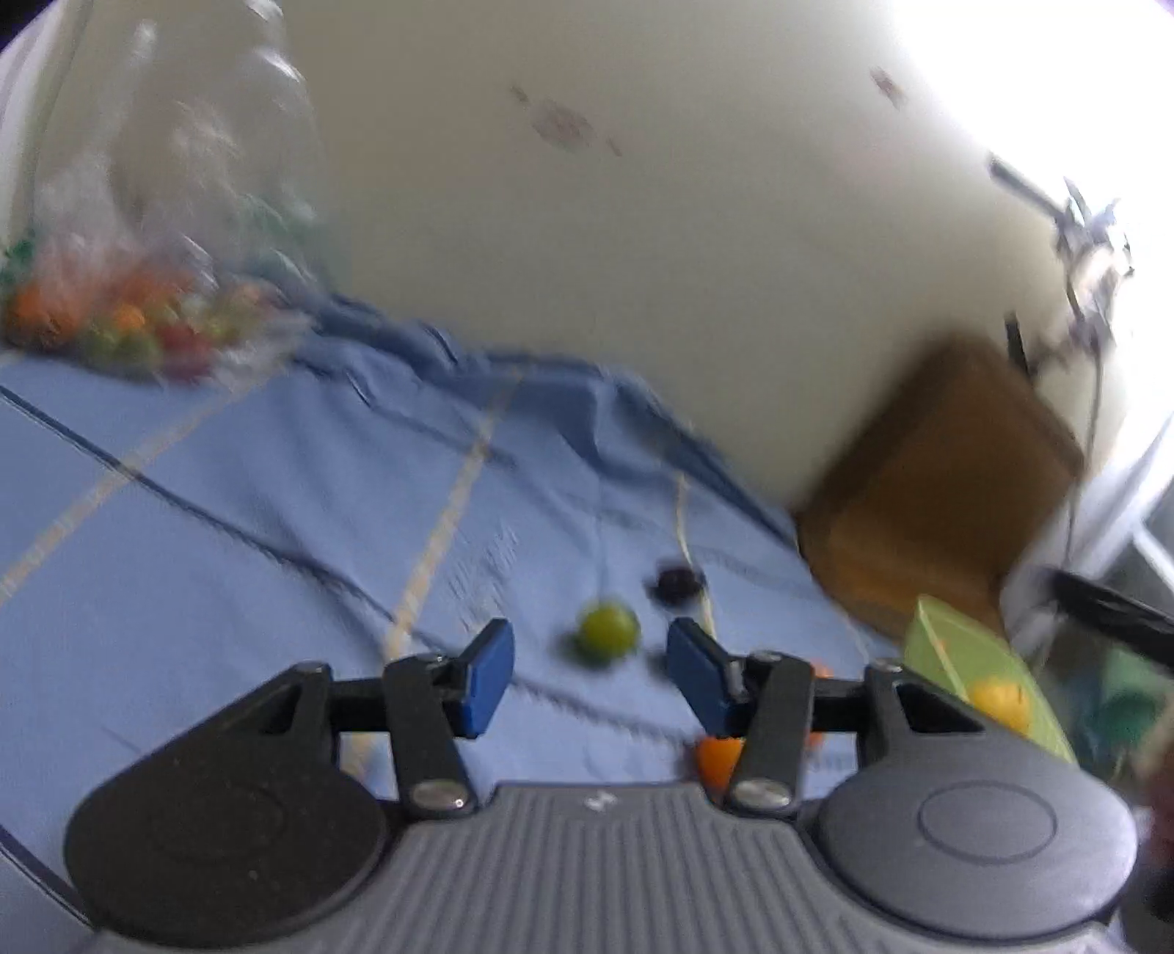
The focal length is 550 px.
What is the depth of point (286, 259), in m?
0.29
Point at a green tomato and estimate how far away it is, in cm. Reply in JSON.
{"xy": [609, 627], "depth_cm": 24.2}
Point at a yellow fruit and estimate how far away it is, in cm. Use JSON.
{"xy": [1004, 700], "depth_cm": 30.0}
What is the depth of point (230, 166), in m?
0.21
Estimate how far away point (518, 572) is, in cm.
27.8
